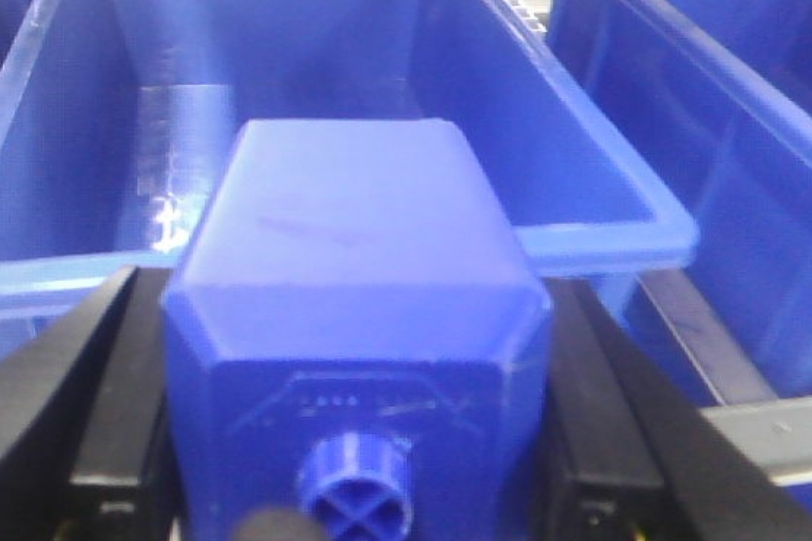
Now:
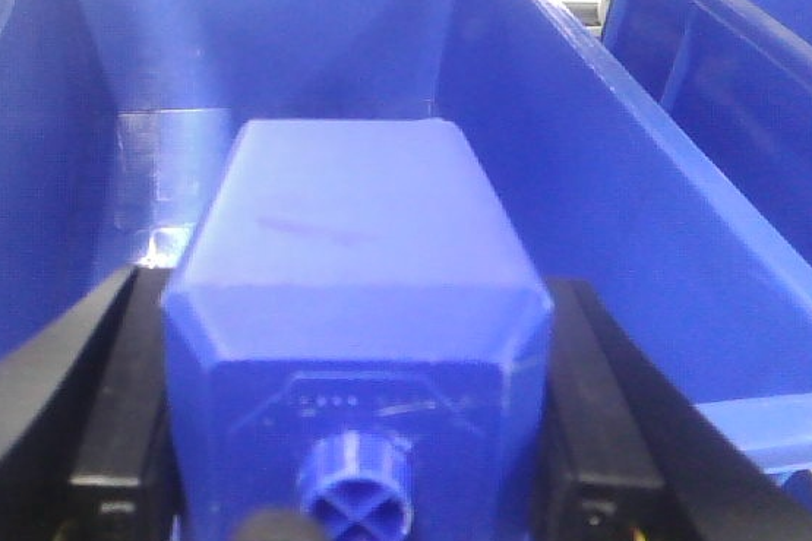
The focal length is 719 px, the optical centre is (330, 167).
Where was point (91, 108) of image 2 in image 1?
[118, 81]
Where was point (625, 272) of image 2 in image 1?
[531, 188]
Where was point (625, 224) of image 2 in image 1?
[531, 151]
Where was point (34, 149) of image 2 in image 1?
[78, 102]
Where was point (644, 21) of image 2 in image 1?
[576, 10]
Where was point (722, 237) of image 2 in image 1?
[584, 146]
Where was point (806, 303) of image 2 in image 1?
[629, 181]
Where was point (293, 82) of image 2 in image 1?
[286, 63]
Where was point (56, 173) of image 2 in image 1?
[93, 125]
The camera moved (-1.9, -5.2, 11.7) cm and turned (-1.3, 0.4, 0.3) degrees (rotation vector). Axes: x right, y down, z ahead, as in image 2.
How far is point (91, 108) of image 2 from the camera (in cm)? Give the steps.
Same point in image 1: (118, 81)
Lens distortion: small
Corrected for the turn = (118, 81) rotated by (1.3, -0.4, -0.3) degrees = (111, 65)
Parallax in y = 65 − 108 = -43 px
Pixels from centre = 65 − 167 = -102 px
Depth = (focal length × move down − pixels from centre × move ahead) ÷ parallax = (719 × (-5.2) − (-102) × 11.7) ÷ (-43) = (-3738.8 − (-1193.4)) ÷ (-43) = -2545.4 ÷ (-43) = 59.2 cm
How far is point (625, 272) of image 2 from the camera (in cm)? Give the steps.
Same point in image 1: (531, 188)
Lens distortion: small
Corrected for the turn = (531, 188) rotated by (1.3, -0.4, -0.3) degrees = (526, 171)
Parallax in y = 171 − 272 = -101 px
Pixels from centre = 171 − 167 = 4 px
Depth = (focal length × move down − pixels from centre × move ahead) ÷ parallax = (719 × (-5.2) − 4 × 11.7) ÷ (-101) = (-3738.8 − 46.8) ÷ (-101) = -3785.6 ÷ (-101) = 37.5 cm
